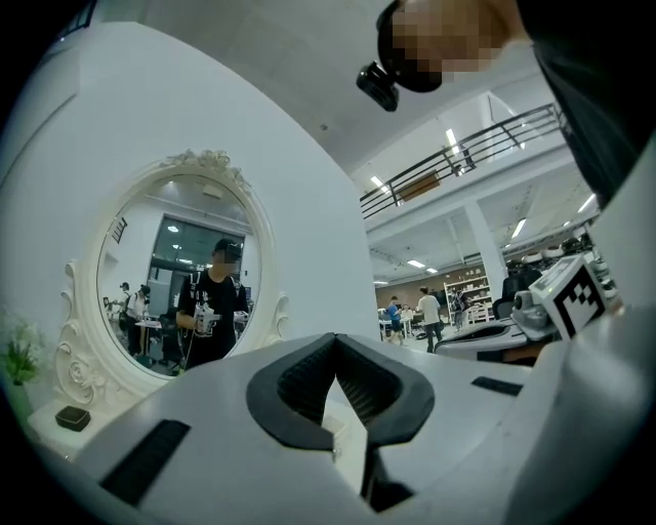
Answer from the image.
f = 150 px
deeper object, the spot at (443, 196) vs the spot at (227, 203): the spot at (443, 196)
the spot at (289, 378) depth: 60mm
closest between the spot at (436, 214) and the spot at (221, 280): the spot at (221, 280)
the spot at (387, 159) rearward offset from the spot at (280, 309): 3489mm
